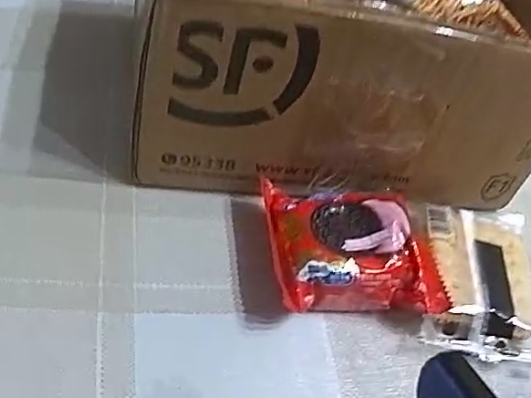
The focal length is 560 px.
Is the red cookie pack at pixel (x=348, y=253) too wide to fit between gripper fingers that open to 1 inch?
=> Yes.
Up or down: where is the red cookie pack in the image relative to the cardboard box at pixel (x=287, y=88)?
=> Down.
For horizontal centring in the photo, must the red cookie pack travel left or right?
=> Left.
